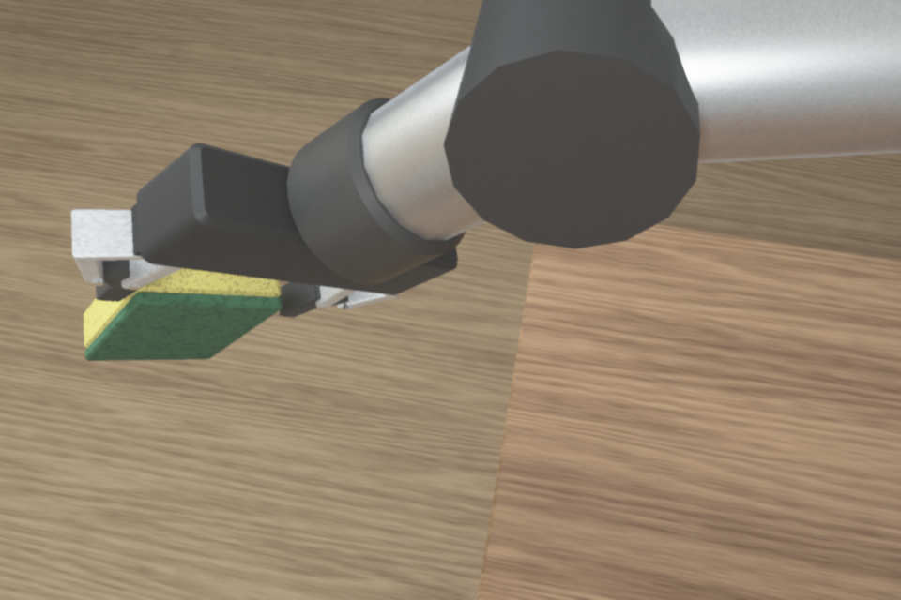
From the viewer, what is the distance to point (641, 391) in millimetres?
510

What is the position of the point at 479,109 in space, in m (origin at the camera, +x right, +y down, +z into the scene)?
(0.008, -0.050, 0.193)

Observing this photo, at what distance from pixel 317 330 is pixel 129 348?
1112mm

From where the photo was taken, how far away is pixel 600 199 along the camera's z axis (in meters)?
0.211

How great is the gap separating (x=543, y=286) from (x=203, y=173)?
354 mm

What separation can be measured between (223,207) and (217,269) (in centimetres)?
4.4

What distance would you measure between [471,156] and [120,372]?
1.386 meters

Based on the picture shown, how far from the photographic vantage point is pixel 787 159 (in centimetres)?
185.3

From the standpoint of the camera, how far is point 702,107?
19.6 cm

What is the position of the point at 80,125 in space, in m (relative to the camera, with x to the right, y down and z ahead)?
(-0.939, -0.444, 1.867)

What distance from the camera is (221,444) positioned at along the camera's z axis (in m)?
1.333

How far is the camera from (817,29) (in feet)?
0.603

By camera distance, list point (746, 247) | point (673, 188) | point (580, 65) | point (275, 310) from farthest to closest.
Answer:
1. point (746, 247)
2. point (275, 310)
3. point (673, 188)
4. point (580, 65)

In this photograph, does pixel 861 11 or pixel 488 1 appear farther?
pixel 488 1

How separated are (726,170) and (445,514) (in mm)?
1127

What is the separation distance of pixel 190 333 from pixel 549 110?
0.836ft

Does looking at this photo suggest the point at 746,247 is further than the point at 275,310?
Yes

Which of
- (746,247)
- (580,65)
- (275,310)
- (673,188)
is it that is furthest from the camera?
(746,247)

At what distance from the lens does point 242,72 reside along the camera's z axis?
79.51 inches

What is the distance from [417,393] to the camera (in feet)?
4.623

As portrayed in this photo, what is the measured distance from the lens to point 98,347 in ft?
1.236

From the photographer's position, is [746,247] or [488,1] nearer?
[488,1]

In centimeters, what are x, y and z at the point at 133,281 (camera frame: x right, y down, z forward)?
(-13.0, -0.8, 30.3)
